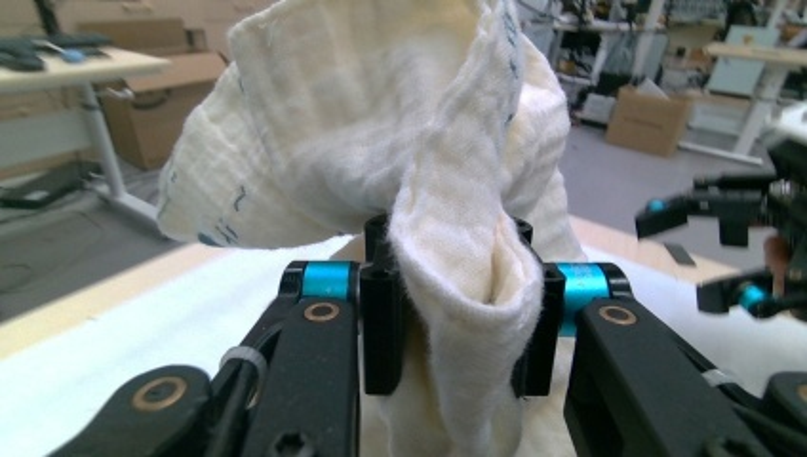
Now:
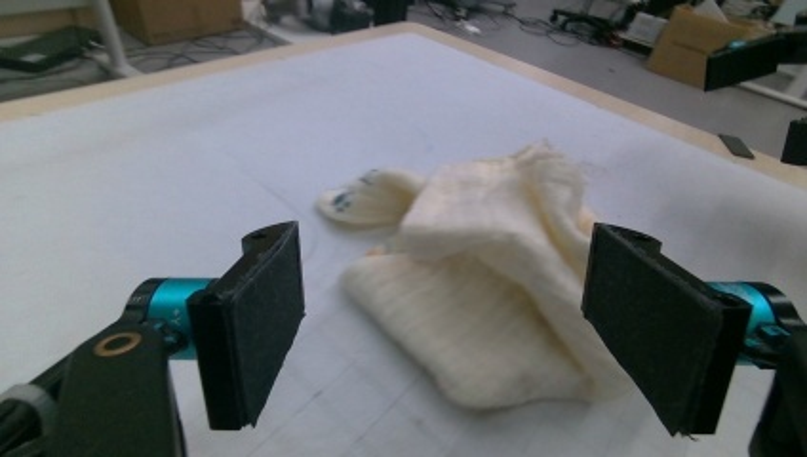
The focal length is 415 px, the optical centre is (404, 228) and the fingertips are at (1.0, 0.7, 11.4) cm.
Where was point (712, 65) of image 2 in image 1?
[640, 225]
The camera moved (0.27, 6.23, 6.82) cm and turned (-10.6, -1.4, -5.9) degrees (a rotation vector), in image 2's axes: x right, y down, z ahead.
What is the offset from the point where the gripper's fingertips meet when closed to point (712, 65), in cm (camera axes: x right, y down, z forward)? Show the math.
In image 1: (640, 225)
Lens distortion: small
Corrected for the turn = (640, 225) rotated by (10.6, 1.4, 5.9) degrees = (660, 173)
Parallax in y = 173 - 65 = 108 px
Pixels from centre = 173 - 228 = -55 px
Depth = (focal length · move down - pixels from centre · move ahead) / parallax = (415 · 6.23 - (-55) · 6.82) / 108 = (2585.45 - (-375.1)) / 108 = 2960.55 / 108 = 27.4 cm
Right of the camera ≈ 20.6 cm
Down from the camera ≈ -10.9 cm
From the fingertips = (right, down, depth) - fingertips = (20.6, -10.9, 27.4) - (1.0, 0.7, 11.4) = (19.6, -11.6, 16.0) cm
Is that point where the fingertips would close? no
